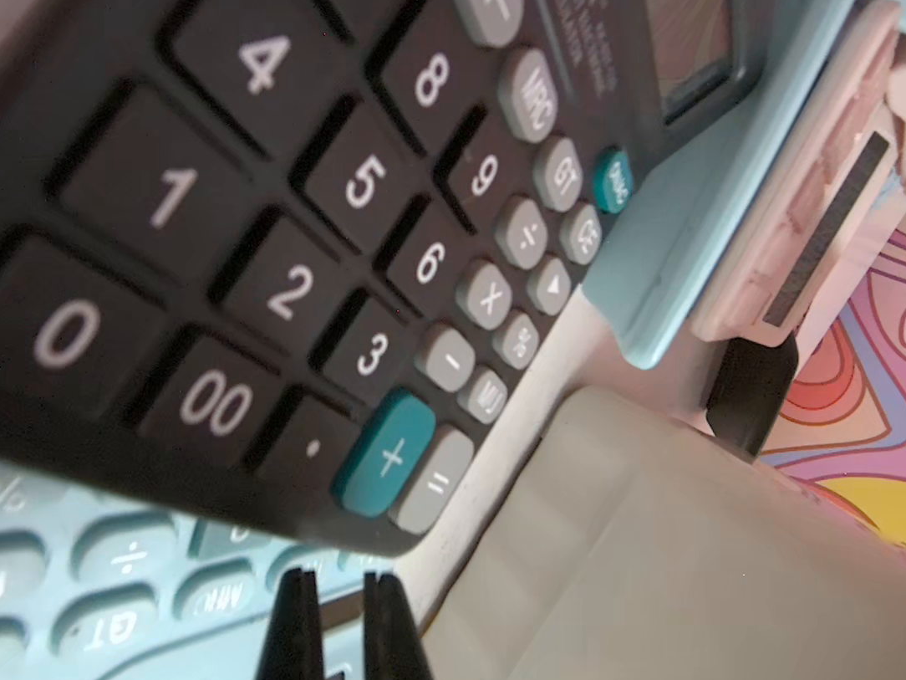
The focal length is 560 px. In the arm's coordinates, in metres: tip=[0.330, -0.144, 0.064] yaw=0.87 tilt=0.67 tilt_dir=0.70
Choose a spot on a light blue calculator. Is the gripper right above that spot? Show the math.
Light blue calculator: pixel (4, 621)
Going straight down, the gripper lands at: (330, 545)
Offset right in the picture ≈ -0.049 m
Offset up in the picture ≈ 0.008 m (as if seen from straight overhead; perspective puts the point's pixel below the landing spot)
Picture right, in the arm's axes = (cos(yaw), sin(yaw)) = (cos(0.87), sin(0.87)) = (0.645, 0.764)
Picture up, in the arm's axes = (-sin(yaw), cos(yaw)) = (-0.764, 0.645)
Move = offset right × picture right + offset up × picture up = -0.049 × (0.645, 0.764) + 0.008 × (-0.764, 0.645) = (-0.038, -0.032) m
New position = tip + move = (0.330, -0.144) + (-0.038, -0.032) = (0.292, -0.176) m
Length of the move = √((-0.038)² + (-0.032)²) = 0.050 m
Lined up (within 0.02 m)? 0.050 ≥ 0.02, so no
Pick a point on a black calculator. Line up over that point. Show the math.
Black calculator: pixel (265, 186)
Going straight down, the gripper lands at: (330, 545)
Offset right in the picture ≈ -0.003 m
Offset up in the picture ≈ 0.068 m
Picture right, in the arm's axes = (cos(yaw), sin(yaw)) = (cos(0.87), sin(0.87)) = (0.645, 0.764)
Picture up, in the arm's axes = (-sin(yaw), cos(yaw)) = (-0.764, 0.645)
Move = offset right × picture right + offset up × picture up = -0.003 × (0.645, 0.764) + 0.068 × (-0.764, 0.645) = (-0.054, 0.042) m
New position = tip + move = (0.330, -0.144) + (-0.054, 0.042) = (0.276, -0.102) m
Length of the move = √((-0.054)² + 0.042²) = 0.068 m
Already lined up (within 0.02 m)? 0.068 ≥ 0.02, so no
